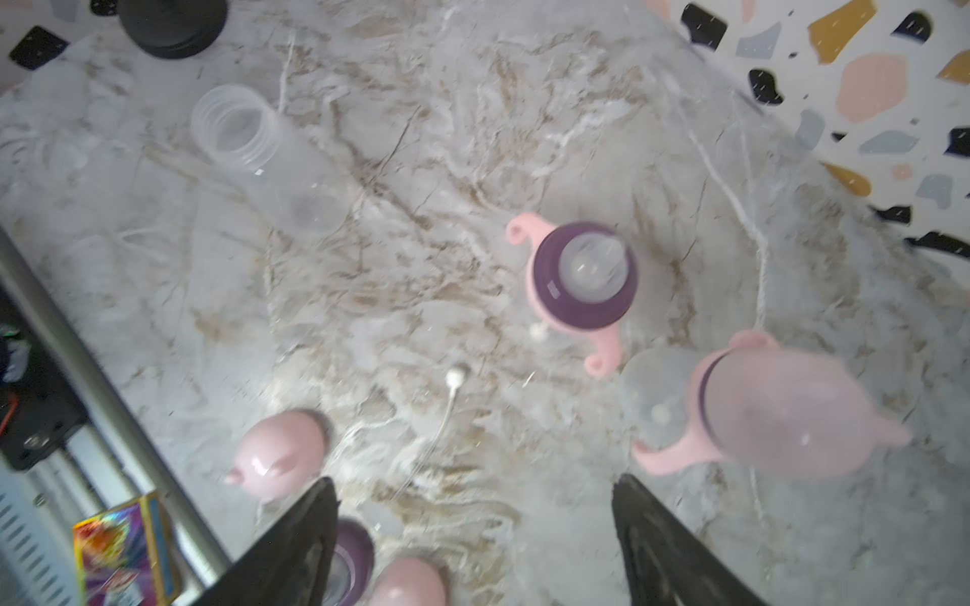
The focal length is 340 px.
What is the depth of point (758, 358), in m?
0.195
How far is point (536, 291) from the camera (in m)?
0.219
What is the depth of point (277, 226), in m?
0.363
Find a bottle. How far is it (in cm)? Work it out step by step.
Position in the image: (244, 135)
Edges: (246, 187), (299, 133)
Size in the image = √((299 − 246)² + (187 − 133)²) = 76 px
Actual size ≈ 5.7 cm
Depth = focal length × actual size / size in the image = 340 × 5.7 / 76 = 25.5 cm
